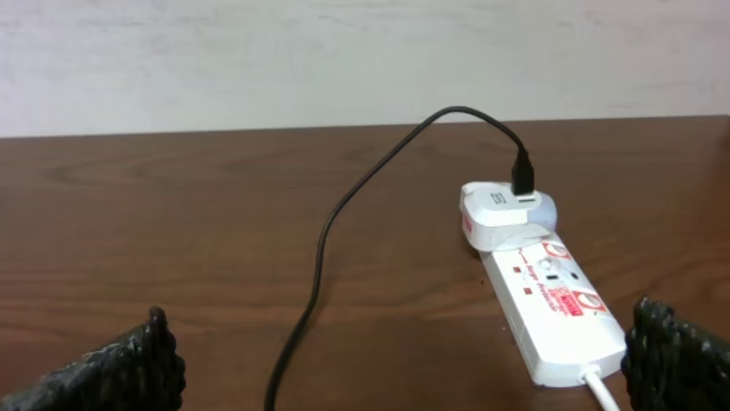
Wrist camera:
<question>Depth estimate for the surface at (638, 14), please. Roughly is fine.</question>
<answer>Close to 55cm.</answer>
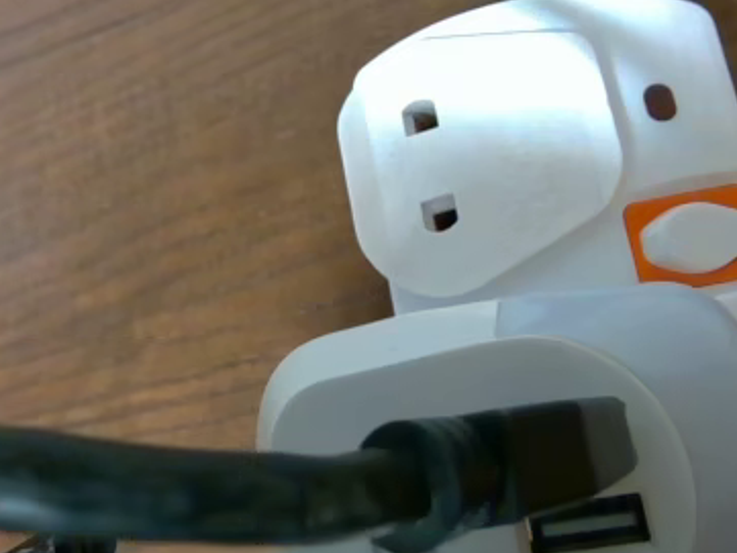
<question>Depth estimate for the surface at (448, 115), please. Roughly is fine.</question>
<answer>Close to 12cm.</answer>
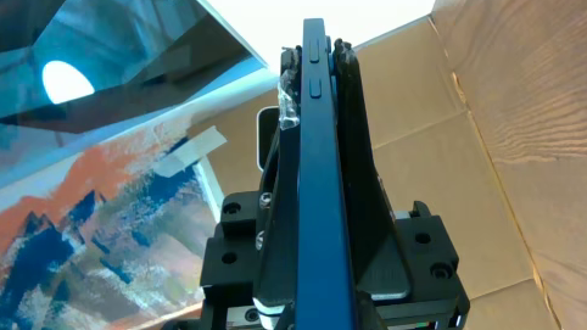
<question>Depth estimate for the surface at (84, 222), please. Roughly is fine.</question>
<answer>Close to 94cm.</answer>
